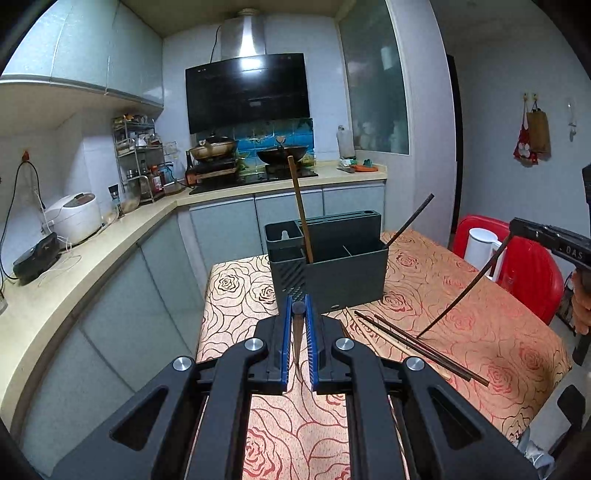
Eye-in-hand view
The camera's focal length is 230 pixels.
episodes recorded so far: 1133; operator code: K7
Which one's further back, the spot at pixel x=381, y=105 or the spot at pixel x=377, y=372?
spot at pixel x=381, y=105
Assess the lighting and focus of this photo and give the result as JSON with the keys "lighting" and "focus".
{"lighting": "bright enough to see the room clearly", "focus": "mostly sharp"}
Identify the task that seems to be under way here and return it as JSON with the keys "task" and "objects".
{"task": "sorting chopsticks into a holder", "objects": ["chopsticks", "dark holder"]}
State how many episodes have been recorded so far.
1133 episodes
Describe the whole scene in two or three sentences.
A gripper with two dark fingers reaches over a table with a rose-patterned cover, where a dark holder and several chopsticks sit. Behind it is a kitchen with a curved counter, grey-blue cabinets, and a stove with pans on it. A red chair stands to the right, and part of a second gripper or handheld device with a hand is visible at the right edge.
Taking 10 in as the threshold, is the dark utensil holder @ x=332, y=270 beyond it from the camera? True or false?
true
How far does the camera sit from the spot at pixel x=217, y=227, in inches? Just the number.
47.2
How far back from the lens is the tabletop @ x=480, y=332, in inches? Just the number.
11.3
